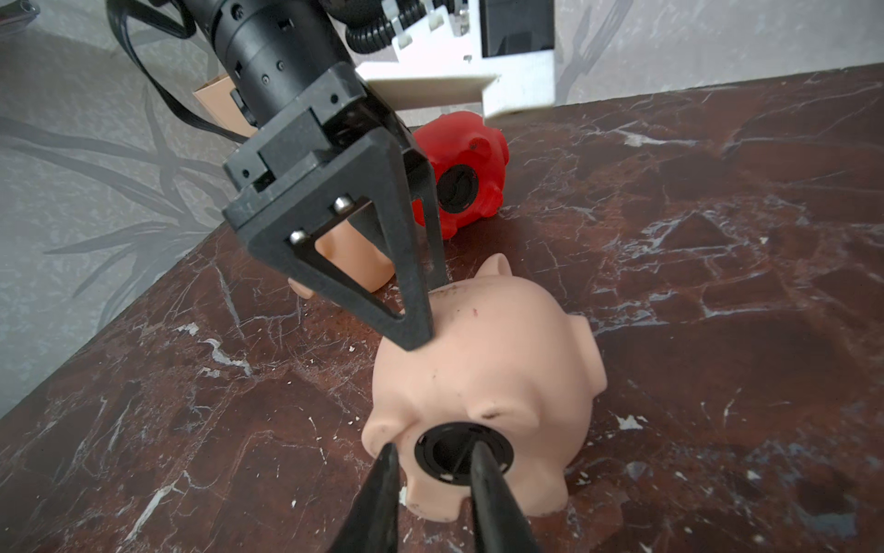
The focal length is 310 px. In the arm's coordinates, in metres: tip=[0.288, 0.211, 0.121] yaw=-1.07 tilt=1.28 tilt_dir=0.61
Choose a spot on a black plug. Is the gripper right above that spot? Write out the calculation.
Black plug: pixel (444, 453)
Going straight down, the gripper lands at: (504, 530)
Gap right in the picture ≈ -0.008 m
Gap up in the picture ≈ 0.012 m
Picture right, in the arm's axes = (cos(yaw), sin(yaw)) = (cos(-1.07), sin(-1.07)) = (0.480, -0.877)
Picture up, in the arm's axes = (-sin(yaw), cos(yaw)) = (0.877, 0.480)
Move = gap right * picture right + gap up * picture up = -0.008 * (0.480, -0.877) + 0.012 * (0.877, 0.480) = (0.007, 0.013) m
Goal = tip + move = (0.288, 0.211) + (0.007, 0.013) = (0.295, 0.224) m
Length of the move = sqrt(0.007^2 + 0.013^2) = 0.015 m
Lined up (within 0.02 m)? 0.015 < 0.02, so yes
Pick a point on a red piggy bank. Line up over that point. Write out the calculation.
Red piggy bank: pixel (459, 143)
Going straight down, the gripper lands at: (504, 530)
Gap right in the picture ≈ 0.018 m, ignoring height (the point only appears left of the landing spot because of the viewpoint)
Gap up in the picture ≈ 0.242 m
Picture right, in the arm's axes = (cos(yaw), sin(yaw)) = (cos(-1.07), sin(-1.07)) = (0.480, -0.877)
Picture up, in the arm's axes = (-sin(yaw), cos(yaw)) = (0.877, 0.480)
Move = gap right * picture right + gap up * picture up = 0.018 * (0.480, -0.877) + 0.242 * (0.877, 0.480) = (0.221, 0.100) m
Goal = tip + move = (0.288, 0.211) + (0.221, 0.100) = (0.509, 0.311) m
Length of the move = sqrt(0.221^2 + 0.100^2) = 0.243 m
Lined up already (within 0.02 m)? 0.243 >= 0.02, so no
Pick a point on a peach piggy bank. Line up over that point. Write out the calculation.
Peach piggy bank: pixel (487, 364)
Going straight down, the gripper lands at: (504, 530)
Gap right in the picture ≈ 0.018 m, ignoring height (the point only appears left of the landing spot because of the viewpoint)
Gap up in the picture ≈ 0.033 m
Picture right, in the arm's axes = (cos(yaw), sin(yaw)) = (cos(-1.07), sin(-1.07)) = (0.480, -0.877)
Picture up, in the arm's axes = (-sin(yaw), cos(yaw)) = (0.877, 0.480)
Move = gap right * picture right + gap up * picture up = 0.018 * (0.480, -0.877) + 0.033 * (0.877, 0.480) = (0.038, 0.000) m
Goal = tip + move = (0.288, 0.211) + (0.038, 0.000) = (0.326, 0.211) m
Length of the move = sqrt(0.038^2 + 0.000^2) = 0.038 m
Lined up already (within 0.02 m)? 0.038 >= 0.02, so no
